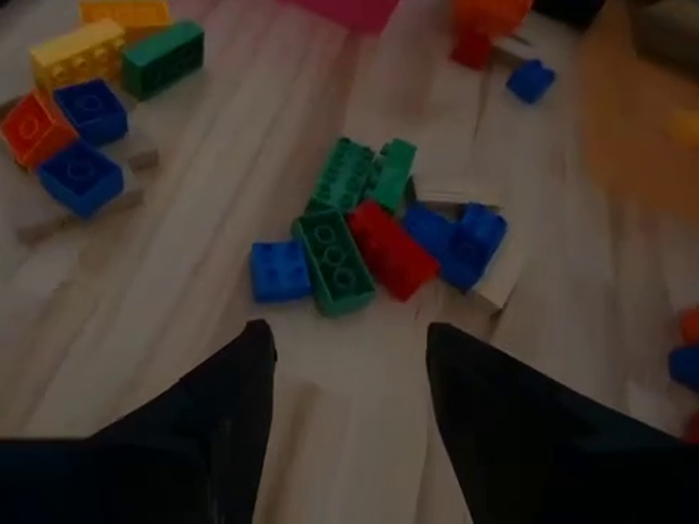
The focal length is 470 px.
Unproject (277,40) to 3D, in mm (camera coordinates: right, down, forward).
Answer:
(-64, -196, 412)

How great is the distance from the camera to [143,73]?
12.65 inches

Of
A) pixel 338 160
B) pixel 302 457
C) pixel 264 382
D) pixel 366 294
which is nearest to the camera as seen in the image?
pixel 264 382

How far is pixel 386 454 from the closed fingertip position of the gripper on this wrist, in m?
0.183

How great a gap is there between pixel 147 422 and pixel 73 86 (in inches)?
11.50

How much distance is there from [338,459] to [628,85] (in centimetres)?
40.2

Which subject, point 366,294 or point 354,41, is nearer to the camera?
point 366,294

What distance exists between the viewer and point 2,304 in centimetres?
24.1

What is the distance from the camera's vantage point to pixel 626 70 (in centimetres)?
43.7

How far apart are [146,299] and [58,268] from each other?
5.3 centimetres

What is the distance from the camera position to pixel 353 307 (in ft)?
0.966

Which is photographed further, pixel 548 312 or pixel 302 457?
pixel 548 312

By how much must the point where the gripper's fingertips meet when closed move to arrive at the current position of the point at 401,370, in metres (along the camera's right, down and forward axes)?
(0.030, 0.047, 0.186)

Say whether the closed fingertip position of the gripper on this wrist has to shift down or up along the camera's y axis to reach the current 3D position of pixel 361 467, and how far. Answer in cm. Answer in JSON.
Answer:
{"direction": "down", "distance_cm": 9.4}

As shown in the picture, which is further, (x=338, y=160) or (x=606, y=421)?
(x=338, y=160)

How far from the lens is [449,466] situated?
0.276 metres

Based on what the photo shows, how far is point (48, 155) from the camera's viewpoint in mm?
256

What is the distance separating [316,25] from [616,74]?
27.9cm

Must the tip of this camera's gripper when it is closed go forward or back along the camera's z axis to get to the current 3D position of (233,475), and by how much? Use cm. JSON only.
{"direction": "back", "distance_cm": 4.1}

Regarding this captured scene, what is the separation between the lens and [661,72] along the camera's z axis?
0.579 meters

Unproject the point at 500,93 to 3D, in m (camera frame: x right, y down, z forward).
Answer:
(0.145, -0.163, 0.469)

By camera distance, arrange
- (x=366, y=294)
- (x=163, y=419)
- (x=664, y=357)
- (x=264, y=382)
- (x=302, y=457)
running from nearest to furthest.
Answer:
(x=163, y=419) → (x=264, y=382) → (x=302, y=457) → (x=366, y=294) → (x=664, y=357)

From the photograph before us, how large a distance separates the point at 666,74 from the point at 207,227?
1.876 ft

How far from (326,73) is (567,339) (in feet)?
0.941

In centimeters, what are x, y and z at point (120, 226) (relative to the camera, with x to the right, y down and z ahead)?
(-14.3, -2.2, 28.4)

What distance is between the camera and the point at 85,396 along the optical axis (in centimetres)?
23.3

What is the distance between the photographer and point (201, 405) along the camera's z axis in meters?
0.065
